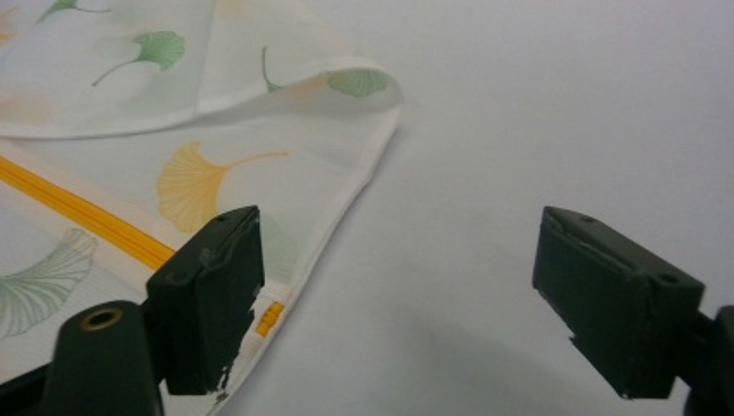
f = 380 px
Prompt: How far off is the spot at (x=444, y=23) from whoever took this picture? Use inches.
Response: 10.1 inches.

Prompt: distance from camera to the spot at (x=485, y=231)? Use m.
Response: 0.160 meters.

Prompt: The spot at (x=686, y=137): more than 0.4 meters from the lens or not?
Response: No.

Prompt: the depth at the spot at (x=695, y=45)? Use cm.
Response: 23.4 centimeters.

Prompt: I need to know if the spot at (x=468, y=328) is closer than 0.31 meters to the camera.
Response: Yes.

